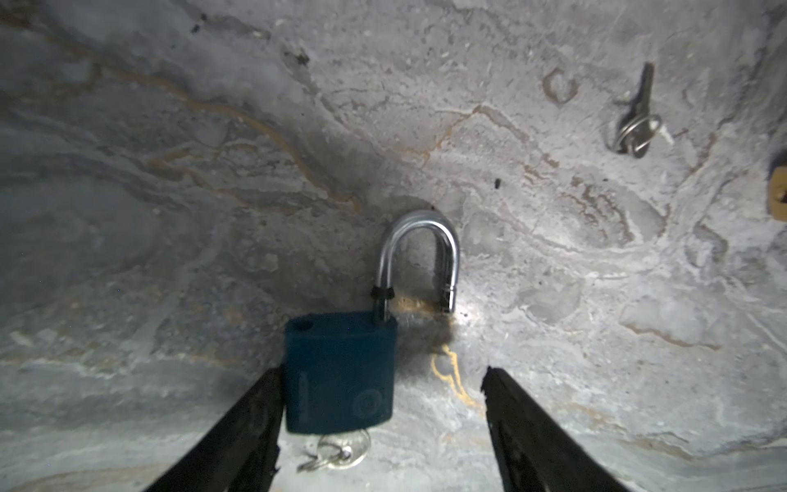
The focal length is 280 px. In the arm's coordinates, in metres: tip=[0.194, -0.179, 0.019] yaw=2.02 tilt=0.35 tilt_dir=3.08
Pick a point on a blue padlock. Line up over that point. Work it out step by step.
Blue padlock: pixel (338, 374)
Where the gripper would land: (384, 389)
Error right in the picture ≈ -0.015 m
Error up in the picture ≈ 0.008 m
Picture right, in the arm's axes = (cos(yaw), sin(yaw)) = (cos(2.02), sin(2.02)) = (-0.434, 0.901)
Picture up, in the arm's axes = (-sin(yaw), cos(yaw)) = (-0.901, -0.434)
Move = error right · picture right + error up · picture up = -0.015 · (-0.434, 0.901) + 0.008 · (-0.901, -0.434) = (-0.001, -0.017) m
Target = tip + move = (0.194, -0.179) + (-0.001, -0.017) = (0.193, -0.196) m
Length of the move = √((-0.001)² + (-0.017)²) = 0.017 m
Lined up before moving (within 0.02 m)? 0.017 < 0.02, so yes
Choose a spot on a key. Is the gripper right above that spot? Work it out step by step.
Key: pixel (340, 453)
Where the gripper would land: (384, 389)
Error right in the picture ≈ -0.015 m
Error up in the picture ≈ -0.034 m
Picture right, in the arm's axes = (cos(yaw), sin(yaw)) = (cos(2.02), sin(2.02)) = (-0.434, 0.901)
Picture up, in the arm's axes = (-sin(yaw), cos(yaw)) = (-0.901, -0.434)
Move = error right · picture right + error up · picture up = -0.015 · (-0.434, 0.901) + (-0.034) · (-0.901, -0.434) = (0.037, 0.001) m
Target = tip + move = (0.194, -0.179) + (0.037, 0.001) = (0.231, -0.178) m
Length of the move = √(0.037² + 0.001²) = 0.037 m
Lined up (within 0.02 m)? 0.037 ≥ 0.02, so no
